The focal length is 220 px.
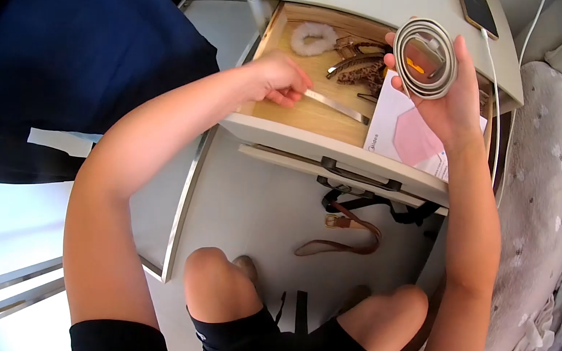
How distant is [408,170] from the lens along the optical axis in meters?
0.235

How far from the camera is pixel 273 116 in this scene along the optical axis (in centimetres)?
36.1

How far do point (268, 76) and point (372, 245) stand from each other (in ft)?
1.925

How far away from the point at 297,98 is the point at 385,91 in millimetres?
139

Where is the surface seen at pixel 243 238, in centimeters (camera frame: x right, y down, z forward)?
(-12.4, 20.3, 69.1)

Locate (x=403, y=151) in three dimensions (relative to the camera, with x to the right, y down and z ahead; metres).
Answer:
(0.197, -0.041, 0.322)

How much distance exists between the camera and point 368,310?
36.9 centimetres

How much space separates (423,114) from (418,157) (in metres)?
0.120

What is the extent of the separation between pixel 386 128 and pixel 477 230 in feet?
0.684

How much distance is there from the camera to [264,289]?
0.652 meters

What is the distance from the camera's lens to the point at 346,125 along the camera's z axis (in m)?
0.346

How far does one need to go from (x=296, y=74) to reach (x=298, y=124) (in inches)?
3.61

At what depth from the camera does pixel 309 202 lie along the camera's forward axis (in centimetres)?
67.0

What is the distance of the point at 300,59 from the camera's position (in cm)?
35.1

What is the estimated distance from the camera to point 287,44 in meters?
0.348

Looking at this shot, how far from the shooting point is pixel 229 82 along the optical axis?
21.7cm

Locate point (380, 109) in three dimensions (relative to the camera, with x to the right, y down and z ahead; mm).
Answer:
(154, -105, 314)

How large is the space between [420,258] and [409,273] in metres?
0.068
